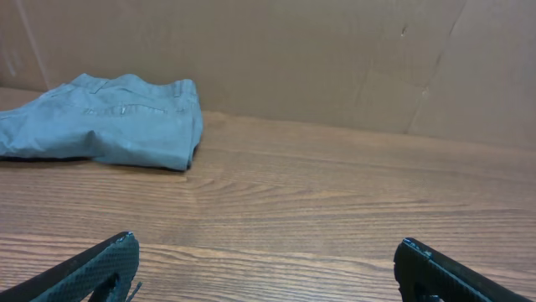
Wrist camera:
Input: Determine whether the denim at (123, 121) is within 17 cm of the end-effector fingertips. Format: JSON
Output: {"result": false}
